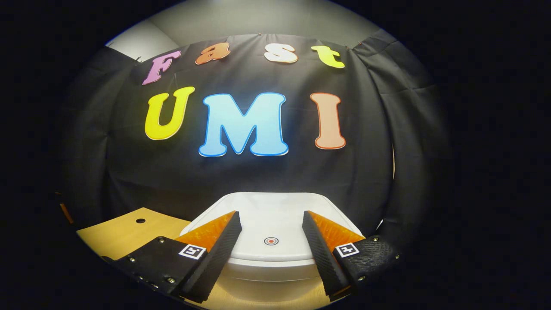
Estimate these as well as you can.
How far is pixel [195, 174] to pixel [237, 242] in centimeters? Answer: 45.2 centimeters
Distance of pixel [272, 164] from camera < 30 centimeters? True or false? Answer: False
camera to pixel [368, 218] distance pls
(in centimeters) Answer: 51.5 centimeters
